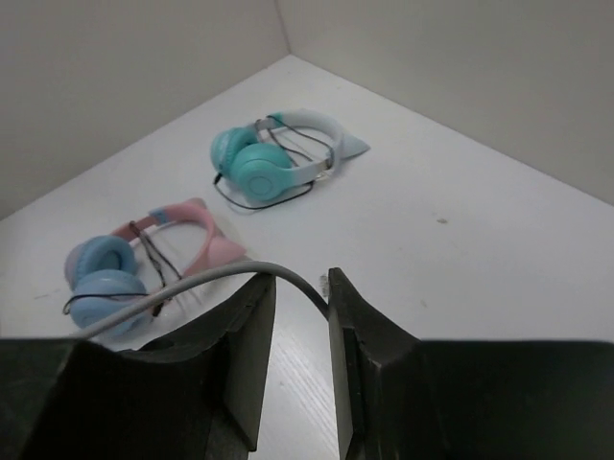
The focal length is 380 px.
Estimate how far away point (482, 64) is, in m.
0.460
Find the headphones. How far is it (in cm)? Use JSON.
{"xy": [263, 170], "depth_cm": 51.2}
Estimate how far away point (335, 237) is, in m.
0.492
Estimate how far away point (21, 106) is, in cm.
62.5
